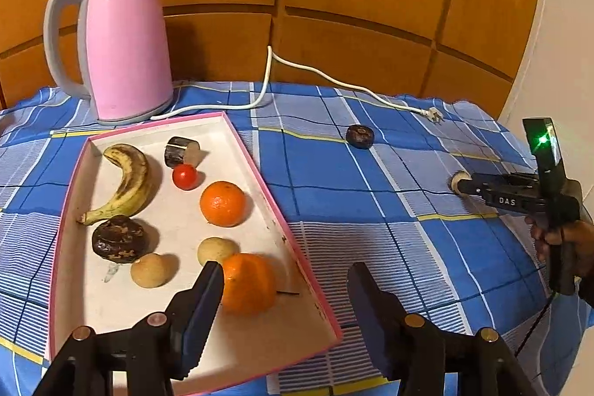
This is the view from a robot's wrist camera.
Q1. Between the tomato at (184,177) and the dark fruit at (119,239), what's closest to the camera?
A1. The dark fruit is closer to the camera.

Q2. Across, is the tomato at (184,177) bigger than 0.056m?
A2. no

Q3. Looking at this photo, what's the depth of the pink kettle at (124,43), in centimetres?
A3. It's roughly 27.3cm from the lens.

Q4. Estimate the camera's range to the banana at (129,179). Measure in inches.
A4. About 9.0in from the camera.

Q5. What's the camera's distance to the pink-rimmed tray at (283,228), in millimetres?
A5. Maybe 206mm.

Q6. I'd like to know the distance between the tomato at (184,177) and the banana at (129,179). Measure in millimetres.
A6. Close to 56mm.

